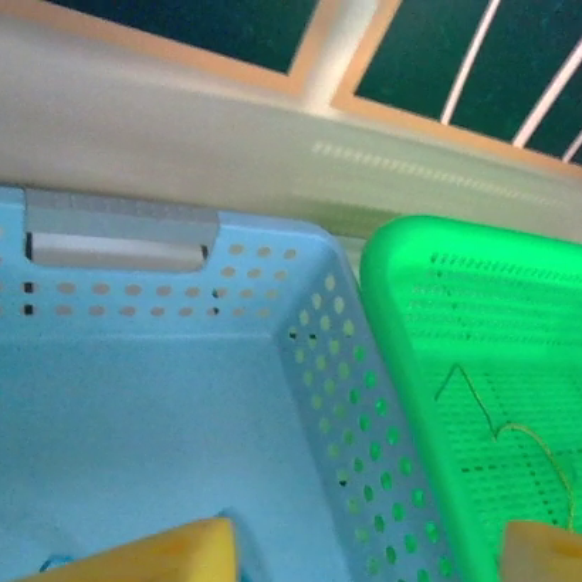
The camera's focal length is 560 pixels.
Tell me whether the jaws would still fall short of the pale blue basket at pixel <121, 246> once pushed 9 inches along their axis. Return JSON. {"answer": false}
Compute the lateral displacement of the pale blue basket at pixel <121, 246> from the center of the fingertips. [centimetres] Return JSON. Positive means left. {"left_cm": 10.8}
